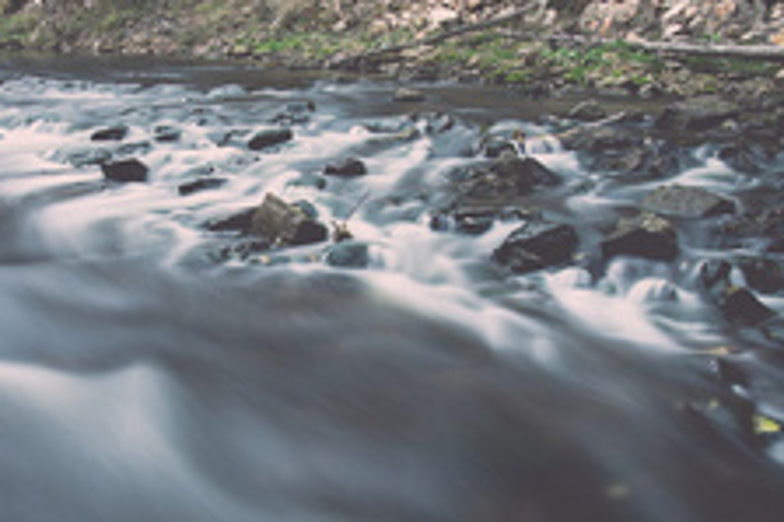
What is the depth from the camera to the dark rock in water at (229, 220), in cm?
528.9
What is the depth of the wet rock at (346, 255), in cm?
456.2
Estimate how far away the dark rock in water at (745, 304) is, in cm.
360.7
